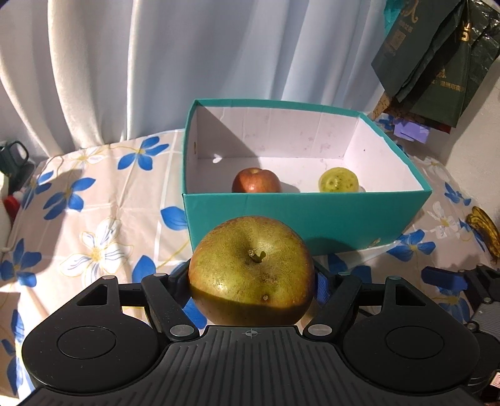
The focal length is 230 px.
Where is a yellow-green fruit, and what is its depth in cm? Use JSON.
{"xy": [337, 180], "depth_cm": 29.6}
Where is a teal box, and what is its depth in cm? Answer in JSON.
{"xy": [306, 218], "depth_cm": 21.2}
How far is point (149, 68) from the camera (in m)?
0.33
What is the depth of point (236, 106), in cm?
32.7
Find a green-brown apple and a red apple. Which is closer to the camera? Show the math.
Green-brown apple: at (250, 255), depth ~ 11.0 cm
Red apple: at (256, 183), depth ~ 27.3 cm
Compare the depths: 11.0 < 27.3
Answer: green-brown apple
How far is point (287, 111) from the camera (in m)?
0.35
